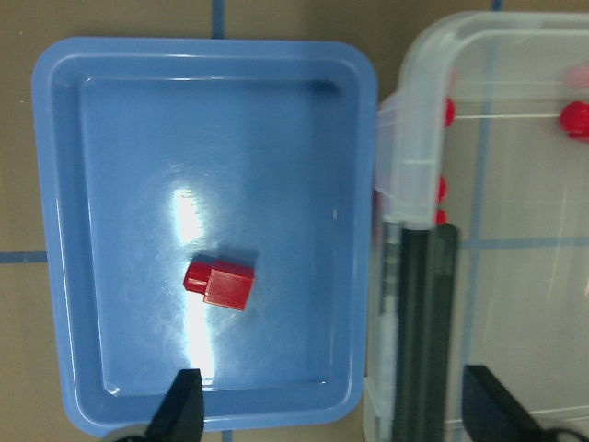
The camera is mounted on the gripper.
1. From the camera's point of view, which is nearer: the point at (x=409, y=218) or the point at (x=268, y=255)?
The nearer one is the point at (x=409, y=218).
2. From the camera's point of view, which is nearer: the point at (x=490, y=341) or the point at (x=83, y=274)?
The nearer one is the point at (x=83, y=274).
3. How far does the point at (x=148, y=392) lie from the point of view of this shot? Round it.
About 40cm from the camera.
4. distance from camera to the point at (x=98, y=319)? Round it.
That's 38cm.
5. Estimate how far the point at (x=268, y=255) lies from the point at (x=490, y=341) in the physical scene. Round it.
Best guess: 24cm.
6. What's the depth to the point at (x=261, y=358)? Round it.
Around 41cm.
